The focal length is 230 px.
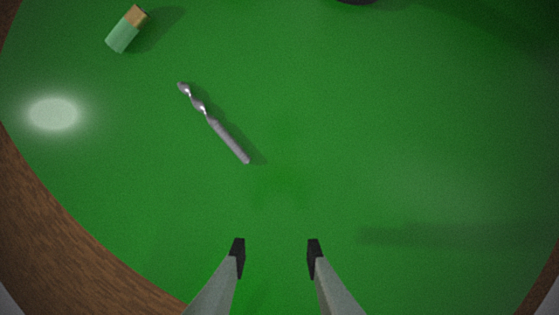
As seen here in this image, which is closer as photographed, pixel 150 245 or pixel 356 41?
pixel 356 41

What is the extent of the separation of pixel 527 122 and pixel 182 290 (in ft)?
1.731

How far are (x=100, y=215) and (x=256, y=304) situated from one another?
219 millimetres

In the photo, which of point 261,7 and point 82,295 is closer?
point 261,7

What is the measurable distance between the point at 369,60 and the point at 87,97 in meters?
0.315

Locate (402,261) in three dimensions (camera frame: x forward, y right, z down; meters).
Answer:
(0.219, 0.139, 0.118)

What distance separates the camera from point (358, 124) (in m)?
0.203

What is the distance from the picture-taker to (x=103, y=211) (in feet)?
0.717

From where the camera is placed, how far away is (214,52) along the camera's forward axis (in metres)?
0.197

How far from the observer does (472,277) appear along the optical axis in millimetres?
223

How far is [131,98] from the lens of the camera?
0.666ft

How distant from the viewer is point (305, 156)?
207 mm

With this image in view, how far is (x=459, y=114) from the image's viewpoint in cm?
19.9

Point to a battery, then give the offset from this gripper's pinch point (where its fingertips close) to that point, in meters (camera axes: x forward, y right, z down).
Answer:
(127, 28), offset (0.014, -0.152, -0.197)

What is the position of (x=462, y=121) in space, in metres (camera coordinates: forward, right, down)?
(0.199, 0.205, -0.041)

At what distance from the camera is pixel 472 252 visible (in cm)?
21.8

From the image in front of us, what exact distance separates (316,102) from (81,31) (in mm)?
317
